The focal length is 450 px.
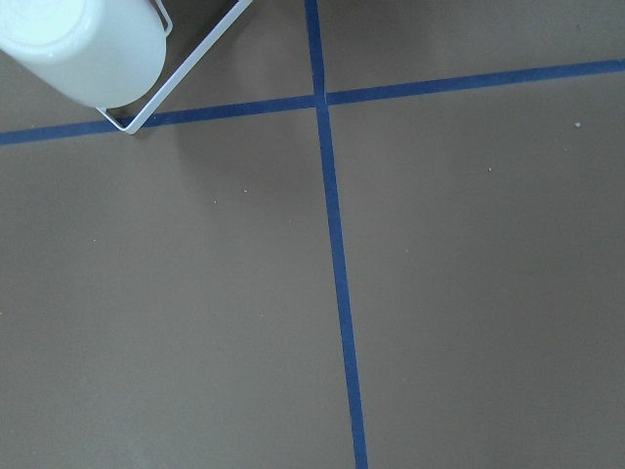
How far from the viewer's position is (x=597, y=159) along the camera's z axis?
367 mm

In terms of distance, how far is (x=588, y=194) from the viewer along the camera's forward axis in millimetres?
368

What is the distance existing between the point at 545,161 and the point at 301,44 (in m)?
0.220

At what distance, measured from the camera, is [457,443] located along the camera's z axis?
377 millimetres

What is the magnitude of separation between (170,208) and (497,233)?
27.0 centimetres

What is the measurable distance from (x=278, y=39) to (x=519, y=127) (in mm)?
208

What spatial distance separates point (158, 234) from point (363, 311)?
0.597 ft

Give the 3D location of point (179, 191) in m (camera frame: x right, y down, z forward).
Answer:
(-0.111, -0.038, 0.377)

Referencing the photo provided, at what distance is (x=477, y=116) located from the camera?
0.368 metres

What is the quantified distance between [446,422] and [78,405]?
0.311 metres

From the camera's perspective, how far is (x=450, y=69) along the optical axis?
36.7cm

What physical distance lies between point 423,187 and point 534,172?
0.297 feet

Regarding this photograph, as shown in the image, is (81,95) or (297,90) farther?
(297,90)

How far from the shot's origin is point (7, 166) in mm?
379

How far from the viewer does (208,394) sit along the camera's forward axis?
1.250ft

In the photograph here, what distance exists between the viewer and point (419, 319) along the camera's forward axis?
0.374 meters

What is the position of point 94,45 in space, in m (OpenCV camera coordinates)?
(-0.104, -0.091, 0.215)

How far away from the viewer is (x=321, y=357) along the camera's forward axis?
1.238ft

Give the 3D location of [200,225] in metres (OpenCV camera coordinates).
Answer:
(-0.093, -0.009, 0.377)
